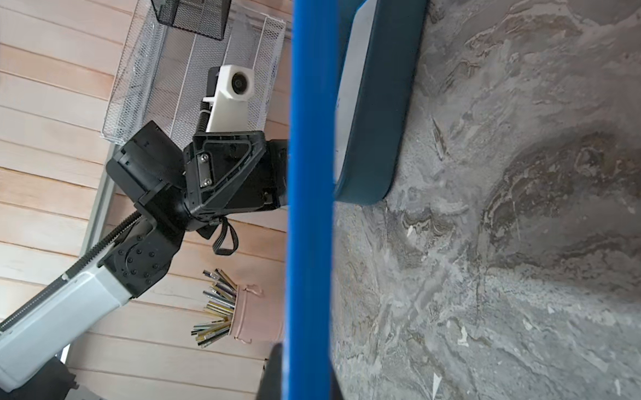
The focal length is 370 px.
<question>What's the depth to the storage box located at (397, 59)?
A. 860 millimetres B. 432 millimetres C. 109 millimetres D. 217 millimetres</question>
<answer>B</answer>
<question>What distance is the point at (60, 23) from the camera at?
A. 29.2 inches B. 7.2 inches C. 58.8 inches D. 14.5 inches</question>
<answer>A</answer>
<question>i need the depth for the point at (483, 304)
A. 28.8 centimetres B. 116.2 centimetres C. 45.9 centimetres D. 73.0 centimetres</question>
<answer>A</answer>
